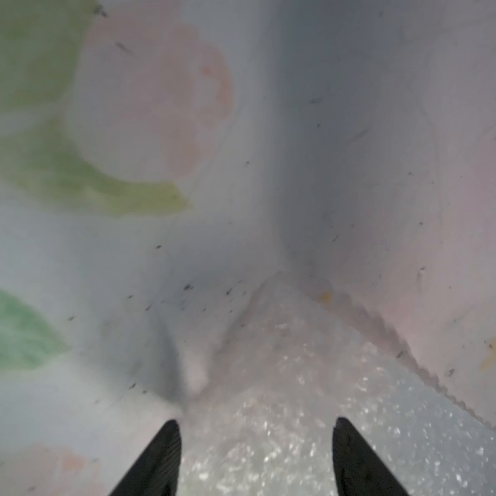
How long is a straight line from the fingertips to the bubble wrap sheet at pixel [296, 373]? 2.5 cm
